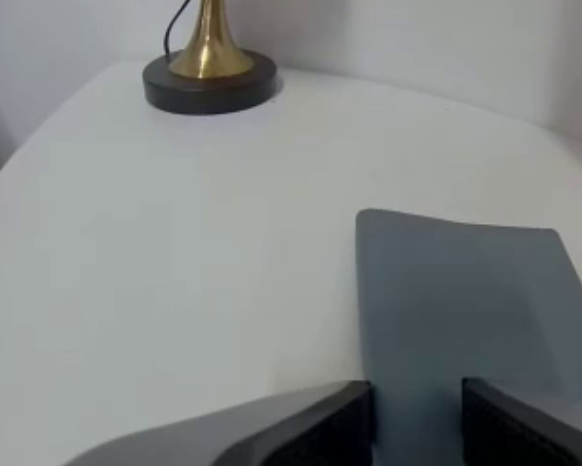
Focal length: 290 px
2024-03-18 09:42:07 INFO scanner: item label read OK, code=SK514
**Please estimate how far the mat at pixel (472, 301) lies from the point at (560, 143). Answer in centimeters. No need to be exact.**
Roughly 44 cm in a straight line.

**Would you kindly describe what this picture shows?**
A gripper's dark-tipped fingers reach over a flat grey-blue rectangular item on a white surface, with a brass-coloured stand on a round black base near the wall behind.

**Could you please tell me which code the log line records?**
The code is SK514.

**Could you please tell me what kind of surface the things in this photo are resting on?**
They are resting on a smooth white surface that looks like a tabletop.

